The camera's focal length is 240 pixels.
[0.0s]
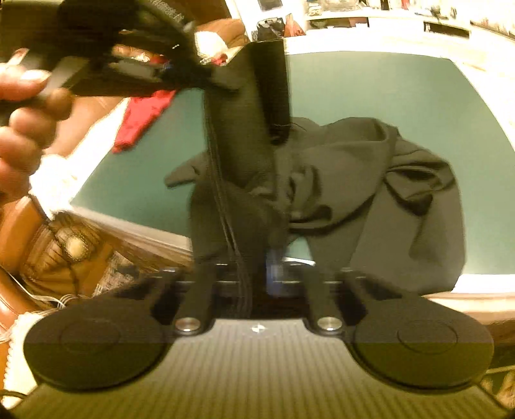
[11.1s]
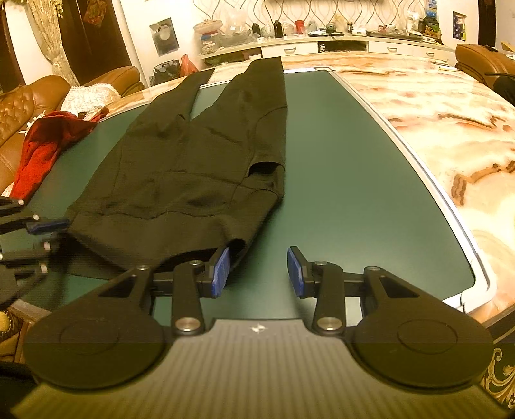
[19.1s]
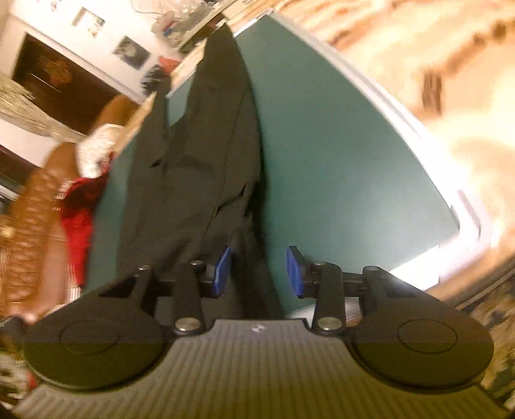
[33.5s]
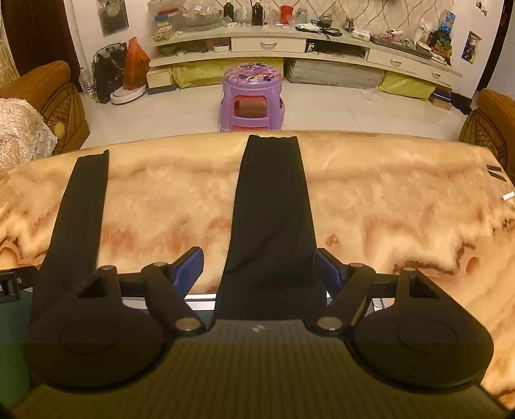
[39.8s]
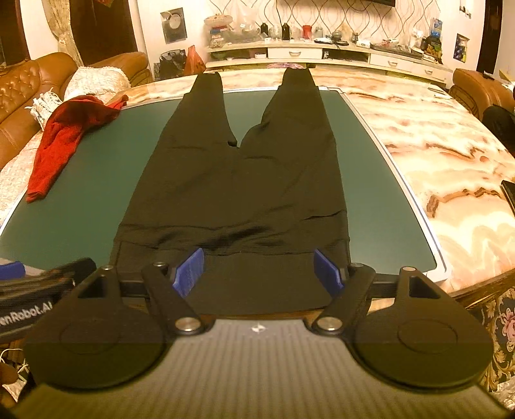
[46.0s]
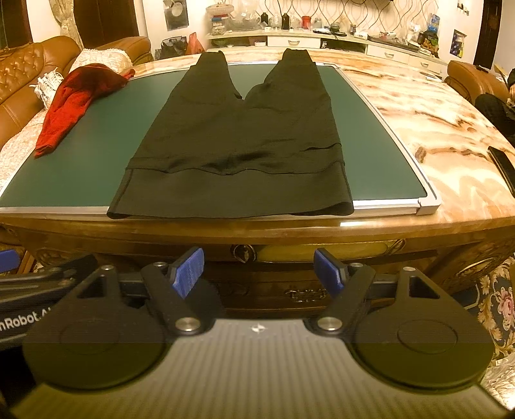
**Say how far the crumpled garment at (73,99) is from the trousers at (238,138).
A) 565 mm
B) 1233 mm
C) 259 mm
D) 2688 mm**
A

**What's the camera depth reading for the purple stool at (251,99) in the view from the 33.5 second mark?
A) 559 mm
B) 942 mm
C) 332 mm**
B

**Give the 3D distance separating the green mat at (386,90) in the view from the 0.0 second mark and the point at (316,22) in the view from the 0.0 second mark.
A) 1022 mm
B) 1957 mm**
B

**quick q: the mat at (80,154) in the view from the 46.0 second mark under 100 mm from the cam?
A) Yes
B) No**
B

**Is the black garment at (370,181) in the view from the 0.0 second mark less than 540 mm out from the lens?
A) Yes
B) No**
A

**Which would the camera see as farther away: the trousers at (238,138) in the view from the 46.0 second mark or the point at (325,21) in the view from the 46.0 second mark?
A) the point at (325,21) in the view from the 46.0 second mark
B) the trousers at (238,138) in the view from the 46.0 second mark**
A

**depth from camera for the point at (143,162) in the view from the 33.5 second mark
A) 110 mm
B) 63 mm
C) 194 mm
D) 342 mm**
D

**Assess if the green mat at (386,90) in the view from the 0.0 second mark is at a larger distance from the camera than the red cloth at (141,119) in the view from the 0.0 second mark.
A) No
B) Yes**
A

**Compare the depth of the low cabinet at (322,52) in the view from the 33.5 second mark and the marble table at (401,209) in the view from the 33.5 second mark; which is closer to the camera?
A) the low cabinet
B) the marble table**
B

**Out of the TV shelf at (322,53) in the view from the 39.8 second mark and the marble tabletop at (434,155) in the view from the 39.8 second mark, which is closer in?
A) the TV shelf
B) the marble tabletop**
B

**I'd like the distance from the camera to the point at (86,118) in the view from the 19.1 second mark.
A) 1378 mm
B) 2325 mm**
B

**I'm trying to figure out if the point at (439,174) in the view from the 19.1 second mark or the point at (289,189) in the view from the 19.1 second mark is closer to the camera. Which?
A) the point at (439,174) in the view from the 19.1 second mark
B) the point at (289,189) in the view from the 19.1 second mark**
A

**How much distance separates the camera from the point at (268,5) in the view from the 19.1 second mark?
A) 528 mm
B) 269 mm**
A

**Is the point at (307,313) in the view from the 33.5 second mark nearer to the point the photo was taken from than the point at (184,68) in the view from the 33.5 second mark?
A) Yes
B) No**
A

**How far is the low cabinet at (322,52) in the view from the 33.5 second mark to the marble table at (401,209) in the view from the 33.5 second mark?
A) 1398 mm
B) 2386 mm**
A

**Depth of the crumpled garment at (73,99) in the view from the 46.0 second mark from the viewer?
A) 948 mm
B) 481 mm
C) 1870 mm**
B

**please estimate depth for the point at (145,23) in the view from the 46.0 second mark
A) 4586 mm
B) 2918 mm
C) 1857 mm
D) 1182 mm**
C

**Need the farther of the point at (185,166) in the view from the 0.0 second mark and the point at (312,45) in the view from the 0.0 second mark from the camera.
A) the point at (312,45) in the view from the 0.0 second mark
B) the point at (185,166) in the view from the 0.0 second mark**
A

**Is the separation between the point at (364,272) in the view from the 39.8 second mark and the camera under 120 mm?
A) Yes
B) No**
A

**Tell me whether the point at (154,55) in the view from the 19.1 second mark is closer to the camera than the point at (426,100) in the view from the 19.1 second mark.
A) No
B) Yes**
A

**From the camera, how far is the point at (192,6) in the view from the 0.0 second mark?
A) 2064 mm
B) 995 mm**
A

